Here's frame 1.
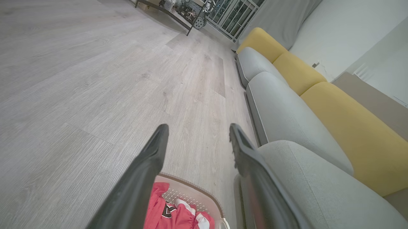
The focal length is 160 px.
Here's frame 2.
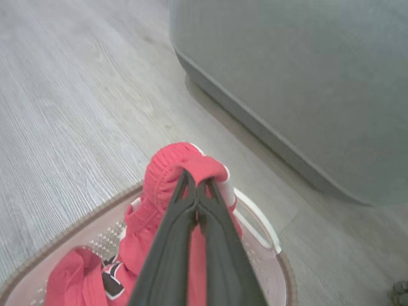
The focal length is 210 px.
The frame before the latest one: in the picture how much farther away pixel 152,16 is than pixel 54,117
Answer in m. 1.45
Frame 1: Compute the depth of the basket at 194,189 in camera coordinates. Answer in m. 0.48
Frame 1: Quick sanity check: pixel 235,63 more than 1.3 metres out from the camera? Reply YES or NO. YES.
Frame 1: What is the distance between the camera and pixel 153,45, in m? 1.39
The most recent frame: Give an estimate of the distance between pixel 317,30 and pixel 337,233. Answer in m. 0.41
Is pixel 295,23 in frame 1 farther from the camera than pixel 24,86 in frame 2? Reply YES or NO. YES.
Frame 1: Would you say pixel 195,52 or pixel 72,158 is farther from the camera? pixel 195,52
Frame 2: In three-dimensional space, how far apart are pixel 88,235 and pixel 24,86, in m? 0.49
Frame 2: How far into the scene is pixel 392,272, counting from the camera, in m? 0.42
